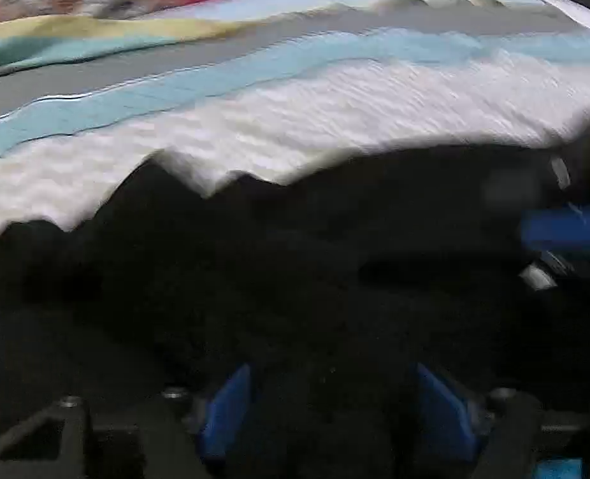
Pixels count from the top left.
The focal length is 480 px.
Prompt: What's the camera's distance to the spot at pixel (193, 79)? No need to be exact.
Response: approx. 0.45 metres

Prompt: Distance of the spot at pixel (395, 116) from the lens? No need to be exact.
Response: approx. 0.36 metres

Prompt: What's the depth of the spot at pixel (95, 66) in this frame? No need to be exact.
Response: approx. 0.50 metres

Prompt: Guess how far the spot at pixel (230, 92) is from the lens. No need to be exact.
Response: approx. 0.42 metres

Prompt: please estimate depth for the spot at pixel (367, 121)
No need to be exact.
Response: approx. 0.36 metres

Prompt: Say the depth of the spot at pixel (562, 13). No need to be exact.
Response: approx. 0.65 metres

